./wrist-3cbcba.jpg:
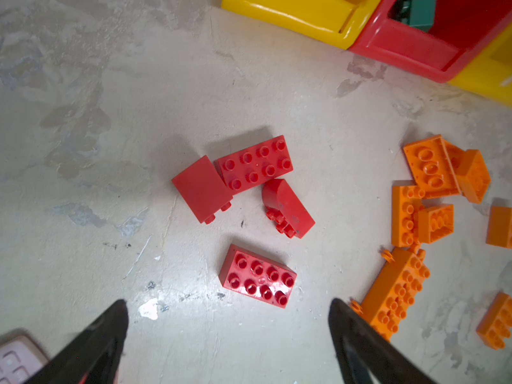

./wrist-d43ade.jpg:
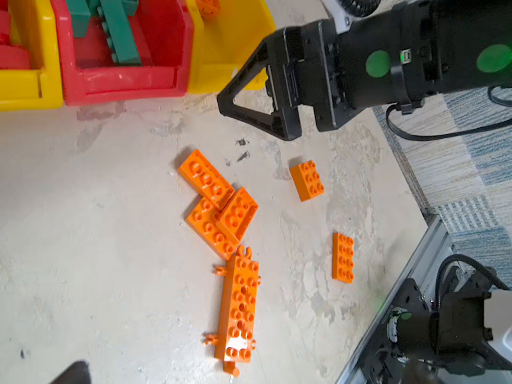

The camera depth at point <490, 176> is 0.61 m.
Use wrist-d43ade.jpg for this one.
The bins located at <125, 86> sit 0.29 m from the camera.
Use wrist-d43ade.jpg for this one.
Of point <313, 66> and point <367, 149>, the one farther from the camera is point <367, 149>.
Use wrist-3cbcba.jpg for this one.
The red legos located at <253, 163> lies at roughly 0.19 m from the camera.
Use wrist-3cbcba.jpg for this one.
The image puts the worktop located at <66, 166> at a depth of 0.15 m.
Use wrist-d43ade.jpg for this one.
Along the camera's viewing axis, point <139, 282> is 0.29 m out.
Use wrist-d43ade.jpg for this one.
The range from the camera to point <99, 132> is 0.30 m.
